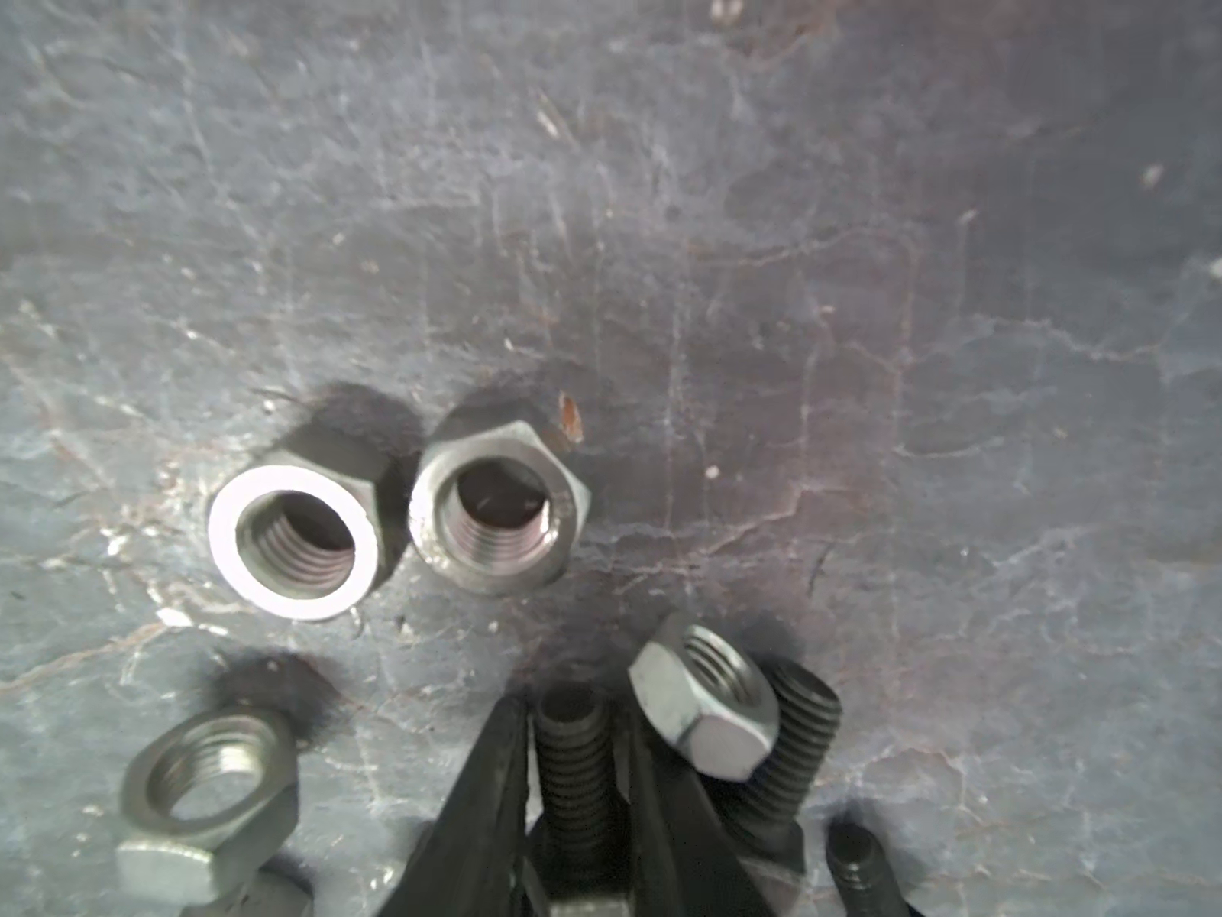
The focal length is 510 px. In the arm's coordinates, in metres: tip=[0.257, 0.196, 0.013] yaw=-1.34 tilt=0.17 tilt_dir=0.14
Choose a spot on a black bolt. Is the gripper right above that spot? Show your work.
Black bolt: pixel (858, 864)
Where the gripper would land: (573, 733)
Offset right in the picture ~ 0.055 m
Offset up in the picture ~ -0.028 m
Picture right, in the arm's axes = (cos(yaw), sin(yaw)) = (cos(-1.34), sin(-1.34)) = (0.229, -0.973)
Picture up, in the arm's axes = (-sin(yaw), cos(yaw)) = (0.973, 0.229)
Move = offset right * picture right + offset up * picture up = 0.055 * (0.229, -0.973) + (-0.028) * (0.973, 0.229) = (-0.015, -0.060) m
Goal = tip + move = (0.257, 0.196) + (-0.015, -0.060) = (0.242, 0.136) m
Distance to move = sqrt((-0.015)**2 + (-0.060)**2) = 0.062 m
Lined up (within 0.02 m)? 0.062 >= 0.02, so no
